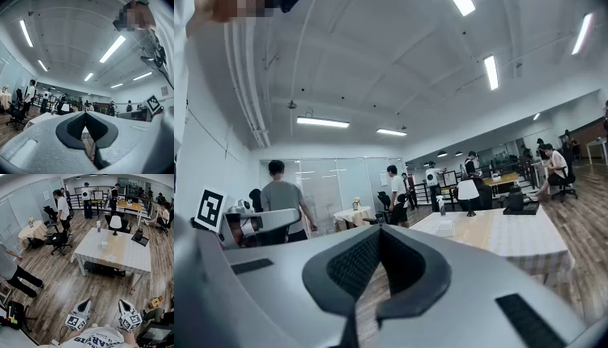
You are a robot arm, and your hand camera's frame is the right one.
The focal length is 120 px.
Q: Give the depth of the tissue holder at (444, 226) relative to the camera. No need to be exact.
A: approximately 3 feet
Q: Please tell me whether the spot at (412, 156) or the spot at (382, 94) is farther from the camera.
A: the spot at (412, 156)
Q: Depth of the spot at (337, 129) from the viewer? No need to be exact.
A: approximately 13 feet
Q: the depth at the spot at (448, 141)? No need to be exact.
A: approximately 14 feet
Q: How far is the spot at (293, 212) to the spot at (337, 129)? No need to be exact.
A: approximately 14 feet
